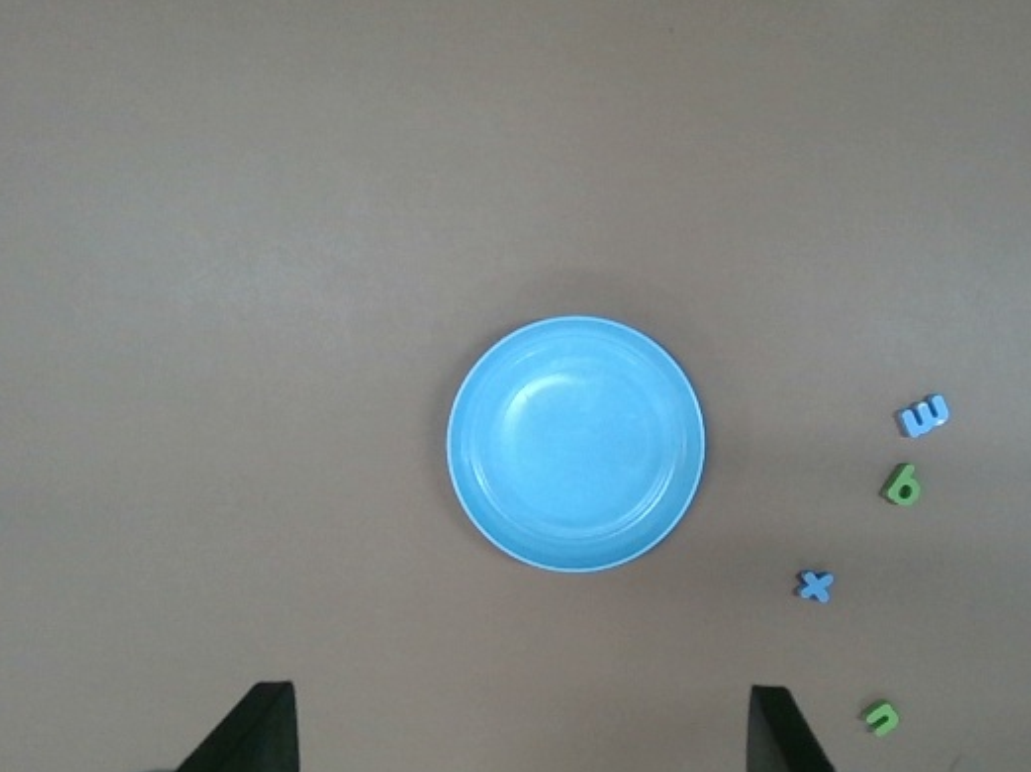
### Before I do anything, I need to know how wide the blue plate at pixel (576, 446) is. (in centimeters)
20.1

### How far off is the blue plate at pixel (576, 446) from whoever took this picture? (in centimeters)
61.5

